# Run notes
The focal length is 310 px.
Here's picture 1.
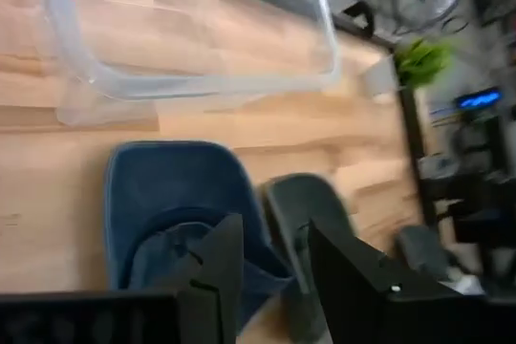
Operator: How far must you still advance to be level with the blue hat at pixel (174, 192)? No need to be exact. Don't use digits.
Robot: Eighteen centimetres
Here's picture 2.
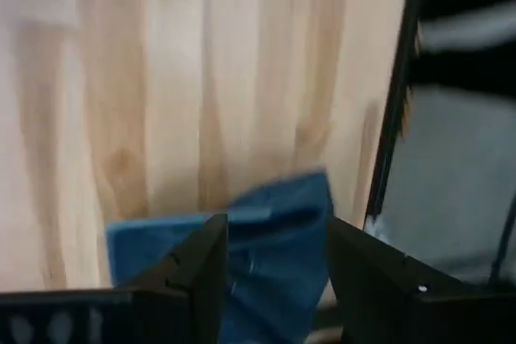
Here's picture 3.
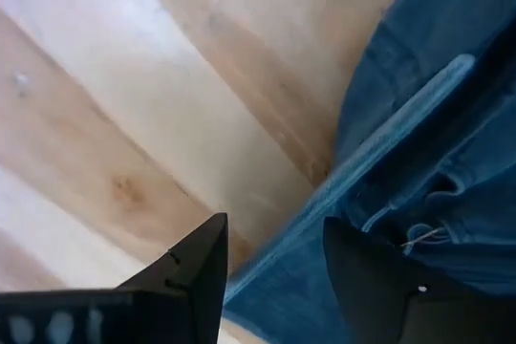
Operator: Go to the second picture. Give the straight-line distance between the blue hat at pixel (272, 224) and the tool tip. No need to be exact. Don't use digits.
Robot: Fourteen centimetres
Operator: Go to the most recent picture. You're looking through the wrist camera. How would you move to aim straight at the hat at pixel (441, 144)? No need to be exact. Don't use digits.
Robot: Right by six centimetres and up by three centimetres
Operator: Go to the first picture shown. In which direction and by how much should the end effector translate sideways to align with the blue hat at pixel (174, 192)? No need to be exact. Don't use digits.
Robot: Left by nine centimetres
